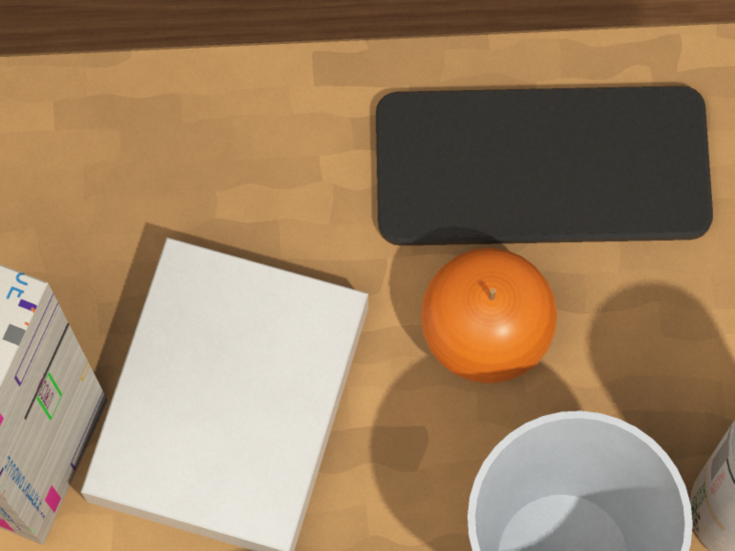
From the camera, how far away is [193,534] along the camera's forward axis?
0.974 meters

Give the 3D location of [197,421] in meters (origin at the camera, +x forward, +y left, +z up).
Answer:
(0.965, 0.075, -0.064)

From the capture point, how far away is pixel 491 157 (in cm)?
101.7

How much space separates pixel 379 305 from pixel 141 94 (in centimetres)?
15.5

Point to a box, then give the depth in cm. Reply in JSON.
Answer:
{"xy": [226, 399], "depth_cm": 96.7}

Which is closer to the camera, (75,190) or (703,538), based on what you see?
(703,538)

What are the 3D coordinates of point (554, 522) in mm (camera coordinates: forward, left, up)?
(970, -83, -110)

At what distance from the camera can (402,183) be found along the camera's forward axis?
101.4 centimetres

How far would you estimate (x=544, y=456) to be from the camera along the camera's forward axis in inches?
36.51

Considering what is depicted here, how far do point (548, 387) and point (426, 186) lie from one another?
0.109 metres

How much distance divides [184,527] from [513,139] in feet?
0.776

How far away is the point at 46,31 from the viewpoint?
1921 millimetres

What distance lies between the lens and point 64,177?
1.025 m

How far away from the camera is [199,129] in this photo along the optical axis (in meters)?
1.032

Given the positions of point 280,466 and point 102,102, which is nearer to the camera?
point 280,466

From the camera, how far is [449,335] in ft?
3.123

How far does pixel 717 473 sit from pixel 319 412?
0.181 meters
